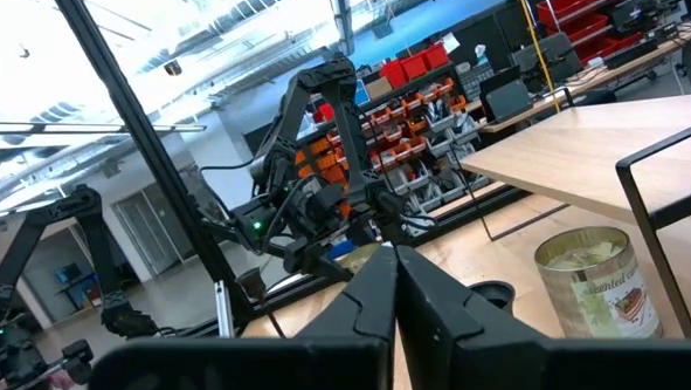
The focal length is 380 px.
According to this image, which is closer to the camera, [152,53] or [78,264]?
[152,53]

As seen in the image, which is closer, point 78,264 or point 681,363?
point 681,363

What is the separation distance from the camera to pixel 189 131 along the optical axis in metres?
4.60

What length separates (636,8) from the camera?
10.341ft

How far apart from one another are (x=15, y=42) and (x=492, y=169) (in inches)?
160.34

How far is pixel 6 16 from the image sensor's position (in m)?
2.91

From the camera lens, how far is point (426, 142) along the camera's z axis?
7.803 feet

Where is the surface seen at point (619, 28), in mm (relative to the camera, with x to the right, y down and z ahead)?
(2411, -1463, 3231)

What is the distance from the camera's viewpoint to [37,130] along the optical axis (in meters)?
3.76

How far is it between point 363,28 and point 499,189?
4121mm

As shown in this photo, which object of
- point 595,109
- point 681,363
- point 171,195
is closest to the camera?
point 681,363

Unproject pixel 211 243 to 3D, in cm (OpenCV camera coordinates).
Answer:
(-27.9, 10.0, 79.3)

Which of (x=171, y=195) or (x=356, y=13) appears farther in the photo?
(x=356, y=13)

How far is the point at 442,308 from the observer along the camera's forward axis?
66mm

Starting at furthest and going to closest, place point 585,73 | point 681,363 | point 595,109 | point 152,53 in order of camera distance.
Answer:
1. point 152,53
2. point 585,73
3. point 595,109
4. point 681,363

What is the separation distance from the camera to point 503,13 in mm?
3956

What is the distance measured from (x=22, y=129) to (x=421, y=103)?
12.556ft

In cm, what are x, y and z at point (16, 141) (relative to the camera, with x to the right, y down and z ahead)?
(-335.8, -55.0, 392.5)

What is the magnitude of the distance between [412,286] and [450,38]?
4445 mm

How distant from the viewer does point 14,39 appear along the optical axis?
10.108 ft

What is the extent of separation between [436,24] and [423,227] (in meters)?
4.14

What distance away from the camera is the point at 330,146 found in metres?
2.77

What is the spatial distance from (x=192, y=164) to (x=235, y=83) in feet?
3.63
